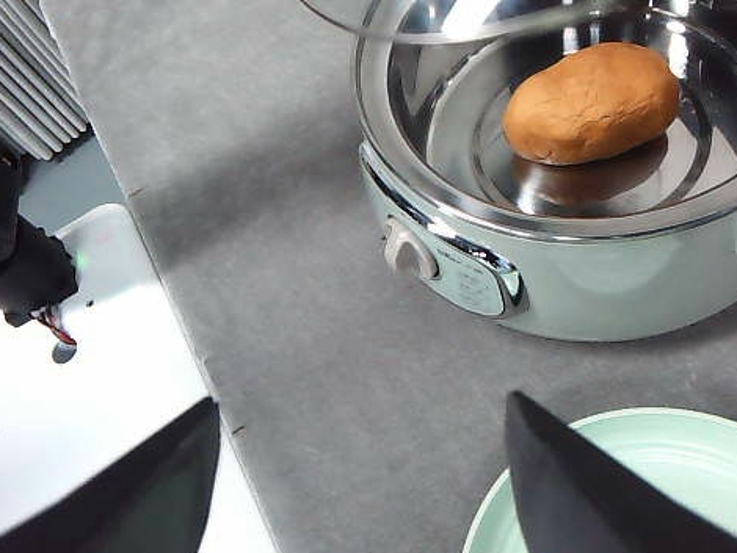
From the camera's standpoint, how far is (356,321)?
461 mm

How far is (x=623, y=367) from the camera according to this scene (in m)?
0.406

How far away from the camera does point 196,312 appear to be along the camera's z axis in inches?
19.53

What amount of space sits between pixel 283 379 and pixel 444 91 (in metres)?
0.213

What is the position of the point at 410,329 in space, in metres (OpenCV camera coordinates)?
(0.026, 0.034, 0.449)

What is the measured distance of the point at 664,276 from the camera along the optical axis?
324 mm

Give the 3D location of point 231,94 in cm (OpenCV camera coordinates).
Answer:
(-11.4, -15.1, 58.0)

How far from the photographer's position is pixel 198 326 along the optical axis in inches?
19.31

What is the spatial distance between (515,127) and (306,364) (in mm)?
196

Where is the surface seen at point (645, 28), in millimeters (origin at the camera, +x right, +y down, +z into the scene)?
(165, -148, 421)

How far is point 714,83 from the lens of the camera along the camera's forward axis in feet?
1.319

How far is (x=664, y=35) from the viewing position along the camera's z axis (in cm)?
41.4

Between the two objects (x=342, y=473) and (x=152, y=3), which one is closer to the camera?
(x=342, y=473)

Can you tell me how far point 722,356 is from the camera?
1.297 feet

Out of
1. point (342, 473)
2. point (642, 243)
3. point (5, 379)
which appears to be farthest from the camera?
point (5, 379)

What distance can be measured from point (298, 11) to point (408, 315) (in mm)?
307

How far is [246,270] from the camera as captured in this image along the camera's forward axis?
1.643 ft

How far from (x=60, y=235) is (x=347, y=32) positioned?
11.10 inches

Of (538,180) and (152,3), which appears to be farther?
(152,3)

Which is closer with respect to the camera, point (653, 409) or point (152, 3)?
point (653, 409)

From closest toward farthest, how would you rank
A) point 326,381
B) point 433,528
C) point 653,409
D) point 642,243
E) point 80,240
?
point 642,243, point 653,409, point 433,528, point 326,381, point 80,240

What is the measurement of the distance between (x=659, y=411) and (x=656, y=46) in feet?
0.698

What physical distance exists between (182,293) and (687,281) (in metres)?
0.330
